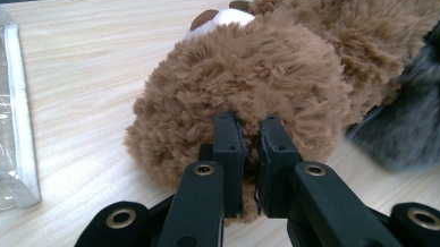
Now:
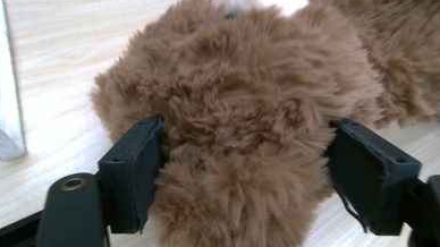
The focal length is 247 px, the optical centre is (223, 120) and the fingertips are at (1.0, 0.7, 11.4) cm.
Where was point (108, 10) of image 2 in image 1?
[114, 61]
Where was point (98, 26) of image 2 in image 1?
[105, 77]
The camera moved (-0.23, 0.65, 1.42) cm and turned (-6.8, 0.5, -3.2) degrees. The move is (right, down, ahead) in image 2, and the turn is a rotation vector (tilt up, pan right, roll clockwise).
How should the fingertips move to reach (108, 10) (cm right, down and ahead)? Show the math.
Same point in image 1: (114, 61)
Lens distortion: small, but the point shifts too little to triangulate reliably
Depth ≈ 22.7 cm
Right of the camera ≈ -10.7 cm
Down from the camera ≈ -10.2 cm
Offset = (right, down, depth) - fingertips = (-10.7, -10.2, 22.7) - (1.0, 0.7, 11.4) = (-11.7, -10.9, 11.3) cm
Would closing now pinch that exact spot? no
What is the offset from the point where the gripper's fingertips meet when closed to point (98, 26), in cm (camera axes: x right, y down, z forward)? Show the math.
Same point in image 1: (105, 77)
Lens distortion: small
Corrected for the turn = (105, 77) rotated by (6.8, -0.5, 3.2) degrees = (102, 39)
Shift in y = 39 - 26 = 13 px
Pixels from centre = 39 - 120 = -81 px
Depth = (focal length × move down - pixels from centre × move ahead) / shift = (247 × 0.65 - (-81) × 1.42) / 13 = (160.55 - (-115.02)) / 13 = 275.57 / 13 = 21.2 cm
Right of the camera ≈ -10.9 cm
Down from the camera ≈ -8.1 cm
Offset = (right, down, depth) - fingertips = (-10.9, -8.1, 21.2) - (1.0, 0.7, 11.4) = (-11.9, -8.8, 9.8) cm
Would closing now pinch that exact spot? no
